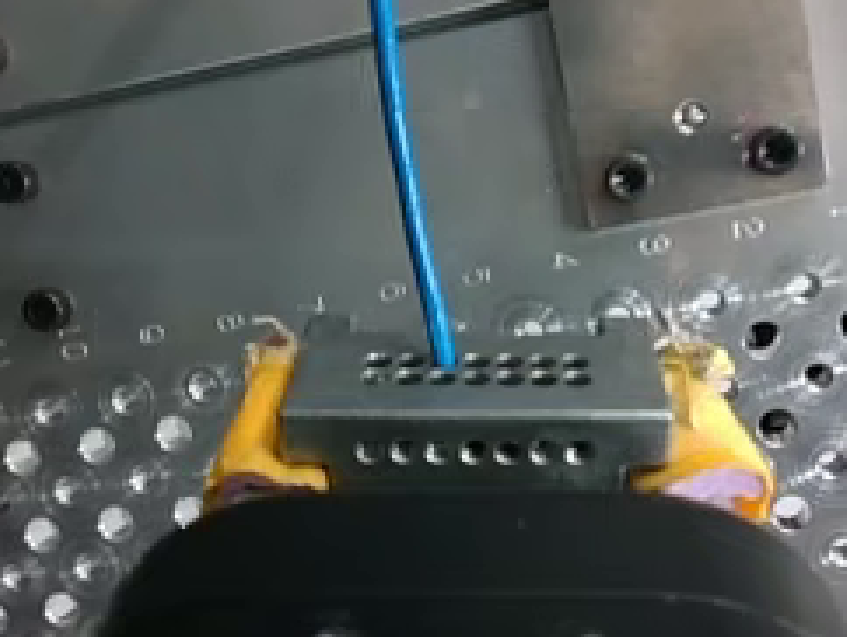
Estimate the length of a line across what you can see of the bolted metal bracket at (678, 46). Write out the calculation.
Real span ~ 5.2 cm
Edges: (554, 60), (805, 32)
Apparent span = sqrt((805 - 554)**2 + (60 - 32)**2) = 253 px
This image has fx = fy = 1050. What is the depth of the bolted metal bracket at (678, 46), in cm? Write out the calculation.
Distance from the camera = focal length * real span / apparent span = 1050 * 5.2 / 253 = 21.6 cm
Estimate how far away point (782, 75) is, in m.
0.221
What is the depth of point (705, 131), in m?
0.225
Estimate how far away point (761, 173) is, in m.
0.225
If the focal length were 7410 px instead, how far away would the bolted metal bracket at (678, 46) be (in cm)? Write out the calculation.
Distance from the camera = focal length * real span / apparent span = 7410 * 5.2 / 253 = 152.3 cm
